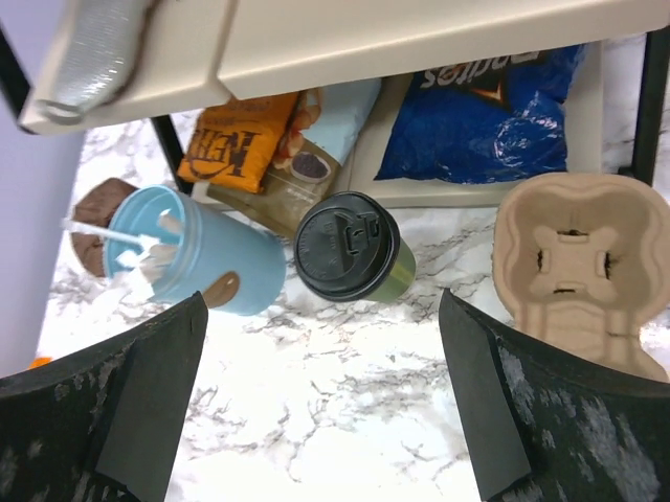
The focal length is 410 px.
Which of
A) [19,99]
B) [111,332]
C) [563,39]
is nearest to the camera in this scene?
[563,39]

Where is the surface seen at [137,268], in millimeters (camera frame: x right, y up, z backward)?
(-148, -11, -303)

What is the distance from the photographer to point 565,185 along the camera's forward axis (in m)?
0.28

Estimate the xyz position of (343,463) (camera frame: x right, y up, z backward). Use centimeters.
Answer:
(0.6, -20.5, -39.7)

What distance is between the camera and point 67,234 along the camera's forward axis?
0.71 m

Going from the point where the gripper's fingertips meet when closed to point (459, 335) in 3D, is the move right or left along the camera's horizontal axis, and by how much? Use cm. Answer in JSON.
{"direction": "right", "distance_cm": 4.4}

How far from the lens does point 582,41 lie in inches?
6.94

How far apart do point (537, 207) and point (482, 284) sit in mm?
99

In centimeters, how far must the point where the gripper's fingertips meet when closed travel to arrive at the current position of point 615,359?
20.7

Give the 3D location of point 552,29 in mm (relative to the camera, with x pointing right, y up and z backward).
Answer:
(93, 97, -176)

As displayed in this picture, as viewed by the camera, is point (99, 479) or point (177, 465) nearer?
point (99, 479)

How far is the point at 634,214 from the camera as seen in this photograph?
26.6 centimetres

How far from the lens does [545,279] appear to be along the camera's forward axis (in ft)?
1.03

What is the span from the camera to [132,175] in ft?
2.18

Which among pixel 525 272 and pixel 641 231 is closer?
pixel 641 231

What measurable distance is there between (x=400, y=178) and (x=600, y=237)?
182 millimetres

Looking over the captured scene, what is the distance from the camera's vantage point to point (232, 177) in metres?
0.45

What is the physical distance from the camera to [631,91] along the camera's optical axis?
36.1 cm

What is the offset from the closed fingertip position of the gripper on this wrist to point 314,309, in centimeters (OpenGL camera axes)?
(-1.9, -4.2, -30.4)

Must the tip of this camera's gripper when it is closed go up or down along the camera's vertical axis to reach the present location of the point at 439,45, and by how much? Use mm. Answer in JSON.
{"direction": "up", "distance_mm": 120}

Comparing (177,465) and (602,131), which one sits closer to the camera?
(602,131)

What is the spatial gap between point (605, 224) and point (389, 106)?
243 mm

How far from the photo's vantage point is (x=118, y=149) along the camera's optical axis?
0.70 meters

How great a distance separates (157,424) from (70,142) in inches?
33.01

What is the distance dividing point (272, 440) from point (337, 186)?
278mm

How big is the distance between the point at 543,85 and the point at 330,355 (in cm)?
30.8

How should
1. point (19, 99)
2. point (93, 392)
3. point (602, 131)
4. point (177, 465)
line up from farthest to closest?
point (177, 465) > point (19, 99) > point (602, 131) > point (93, 392)
